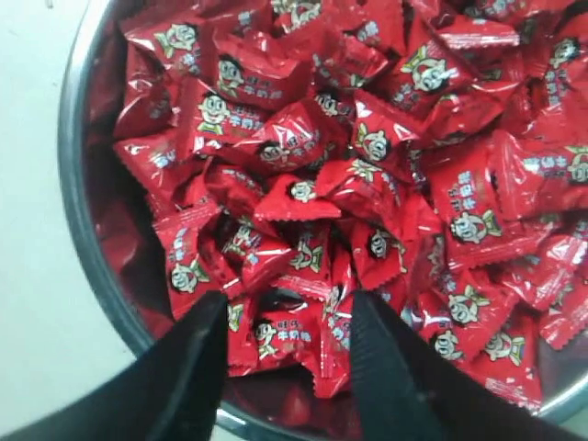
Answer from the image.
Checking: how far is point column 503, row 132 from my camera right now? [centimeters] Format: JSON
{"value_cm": 16.4}
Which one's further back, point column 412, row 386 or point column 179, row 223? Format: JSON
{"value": "point column 179, row 223"}
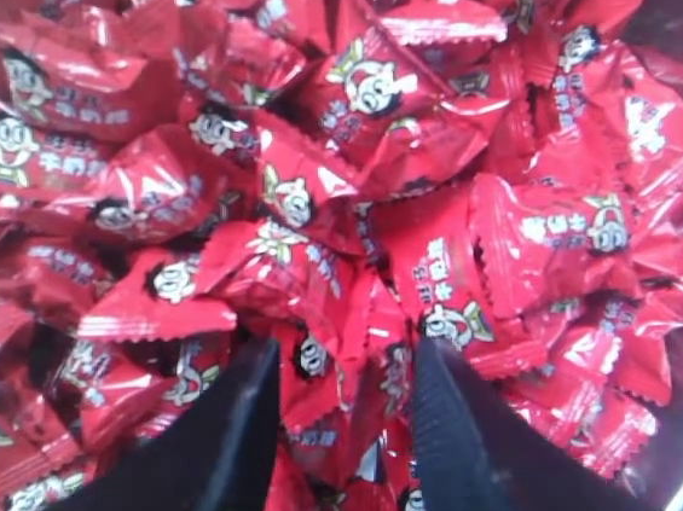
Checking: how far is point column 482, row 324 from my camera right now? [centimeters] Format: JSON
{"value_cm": 13.4}
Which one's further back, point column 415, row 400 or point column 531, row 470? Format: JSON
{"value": "point column 415, row 400"}
